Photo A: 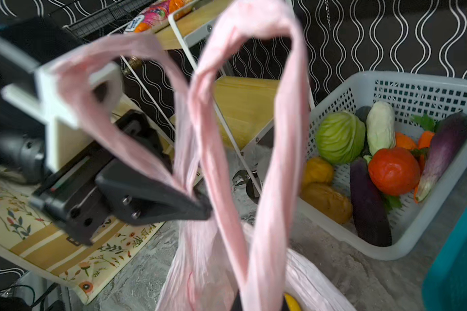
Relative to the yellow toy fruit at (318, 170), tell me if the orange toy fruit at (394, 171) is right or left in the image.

Right

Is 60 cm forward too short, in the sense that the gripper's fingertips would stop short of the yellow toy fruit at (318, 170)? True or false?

False

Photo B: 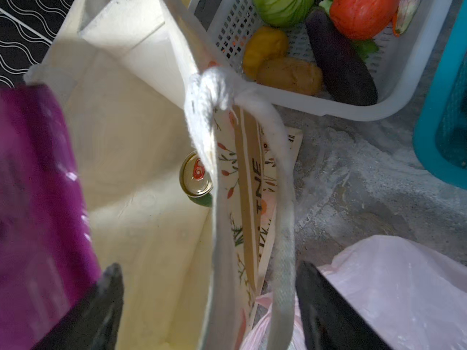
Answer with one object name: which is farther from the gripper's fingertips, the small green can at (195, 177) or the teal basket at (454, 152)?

The teal basket

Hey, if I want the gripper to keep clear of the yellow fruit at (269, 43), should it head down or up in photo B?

Down

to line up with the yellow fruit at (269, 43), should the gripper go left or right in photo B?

Right

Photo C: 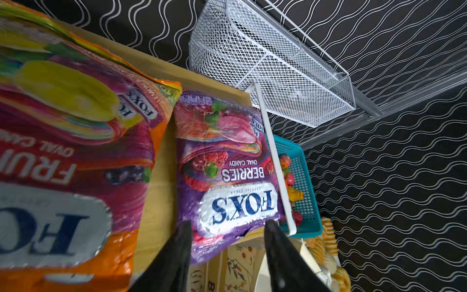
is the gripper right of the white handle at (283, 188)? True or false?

False

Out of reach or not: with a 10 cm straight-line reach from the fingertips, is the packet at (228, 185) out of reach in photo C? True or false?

False

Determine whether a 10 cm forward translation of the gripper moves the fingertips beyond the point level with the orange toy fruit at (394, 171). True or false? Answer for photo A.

False

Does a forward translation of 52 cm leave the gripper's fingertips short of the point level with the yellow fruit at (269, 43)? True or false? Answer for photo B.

False

